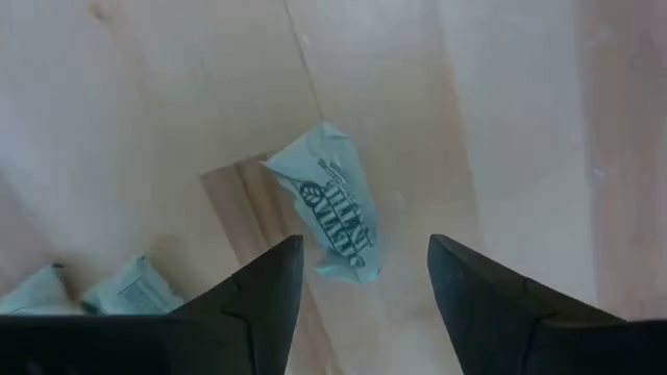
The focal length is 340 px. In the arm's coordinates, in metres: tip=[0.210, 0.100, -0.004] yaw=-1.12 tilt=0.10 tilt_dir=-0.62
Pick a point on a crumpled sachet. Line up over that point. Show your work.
Crumpled sachet: pixel (334, 208)
Going straight down, the gripper lands at: (366, 245)
Gap right in the image ≈ -0.010 m
Gap up in the image ≈ 0.013 m
Image right, in the arm's axes = (cos(yaw), sin(yaw)) = (cos(-1.12), sin(-1.12)) = (0.436, -0.900)
Image up, in the arm's axes = (-sin(yaw), cos(yaw)) = (0.900, 0.436)
Move = gap right · image right + gap up · image up = -0.010 · (0.436, -0.900) + 0.013 · (0.900, 0.436) = (0.007, 0.015) m
New position = tip + move = (0.210, 0.100) + (0.007, 0.015) = (0.217, 0.115) m
Distance to move = √(0.007² + 0.015²) = 0.017 m
Lined up before the move (within 0.02 m)? 0.017 < 0.02, so yes
